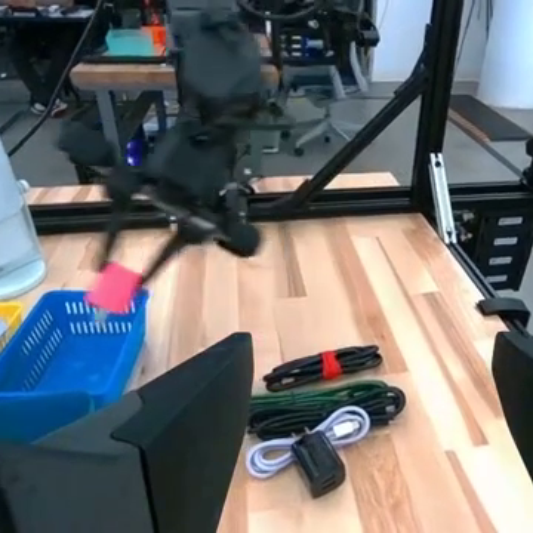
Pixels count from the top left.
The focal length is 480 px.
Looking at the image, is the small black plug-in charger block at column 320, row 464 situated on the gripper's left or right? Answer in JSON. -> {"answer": "left"}
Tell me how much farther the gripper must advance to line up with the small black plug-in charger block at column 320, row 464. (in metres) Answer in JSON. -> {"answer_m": 0.213}
